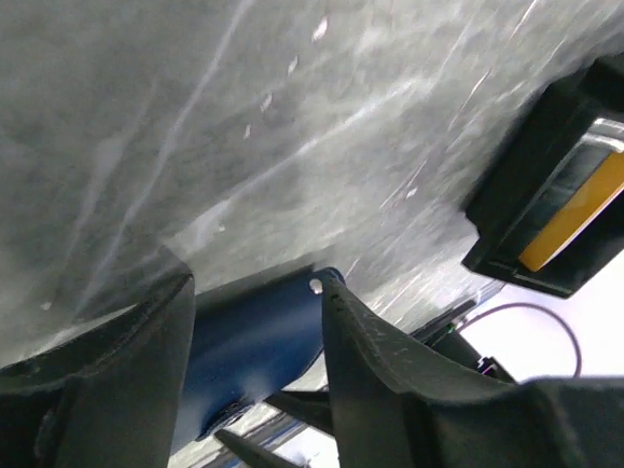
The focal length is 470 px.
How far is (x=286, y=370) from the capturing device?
0.670 feet

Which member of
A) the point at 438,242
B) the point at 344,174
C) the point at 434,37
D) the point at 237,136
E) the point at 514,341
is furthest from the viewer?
the point at 514,341

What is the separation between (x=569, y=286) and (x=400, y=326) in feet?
0.655

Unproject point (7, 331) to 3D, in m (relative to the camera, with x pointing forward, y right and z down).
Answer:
(0.109, -0.076, 0.024)

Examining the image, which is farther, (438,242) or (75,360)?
(438,242)

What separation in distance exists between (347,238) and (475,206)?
126mm

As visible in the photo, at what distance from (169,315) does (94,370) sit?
0.043 meters

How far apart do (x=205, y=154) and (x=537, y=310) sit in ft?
2.807

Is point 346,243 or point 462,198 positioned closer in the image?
point 346,243

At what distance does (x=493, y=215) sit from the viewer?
27.4 centimetres

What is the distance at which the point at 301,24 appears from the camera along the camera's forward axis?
10.3 centimetres

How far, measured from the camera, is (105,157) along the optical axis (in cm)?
9.3

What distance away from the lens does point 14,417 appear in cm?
4.6

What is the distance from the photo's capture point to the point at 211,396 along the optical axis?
0.173 m

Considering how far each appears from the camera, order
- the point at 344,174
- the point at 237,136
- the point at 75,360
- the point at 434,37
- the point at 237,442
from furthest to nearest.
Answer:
the point at 237,442, the point at 344,174, the point at 434,37, the point at 237,136, the point at 75,360

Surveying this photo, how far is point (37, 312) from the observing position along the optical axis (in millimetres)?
112

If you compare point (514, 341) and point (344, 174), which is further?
point (514, 341)

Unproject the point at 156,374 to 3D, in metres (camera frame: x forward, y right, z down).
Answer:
(0.102, -0.035, 0.032)

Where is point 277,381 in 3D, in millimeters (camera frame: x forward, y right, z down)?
(205, -16, 65)

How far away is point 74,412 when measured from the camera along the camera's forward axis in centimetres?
6.0

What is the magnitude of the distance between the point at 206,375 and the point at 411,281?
227mm

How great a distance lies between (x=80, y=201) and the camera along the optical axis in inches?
3.80
